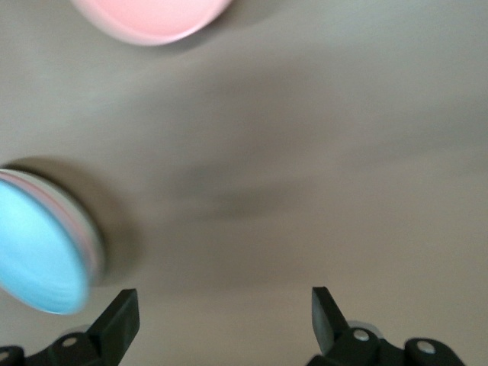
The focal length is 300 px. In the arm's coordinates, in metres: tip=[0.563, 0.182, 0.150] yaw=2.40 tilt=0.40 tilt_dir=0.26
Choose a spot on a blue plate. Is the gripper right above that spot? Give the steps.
Blue plate: pixel (38, 252)
Where the gripper would land: (267, 179)
Offset right in the picture ≈ -0.271 m
Offset up in the picture ≈ -0.102 m
Picture right, in the arm's axes = (cos(yaw), sin(yaw)) = (cos(2.40), sin(2.40)) = (-0.737, 0.675)
Picture up, in the arm's axes = (-sin(yaw), cos(yaw)) = (-0.675, -0.737)
Move = offset right × picture right + offset up × picture up = -0.271 × (-0.737, 0.675) + (-0.102) × (-0.675, -0.737) = (0.269, -0.108) m
New position = tip + move = (0.563, 0.182) + (0.269, -0.108) = (0.832, 0.074) m
Distance to move = √(0.269² + (-0.108)²) = 0.290 m
Lined up (within 0.02 m)? 0.290 ≥ 0.02, so no
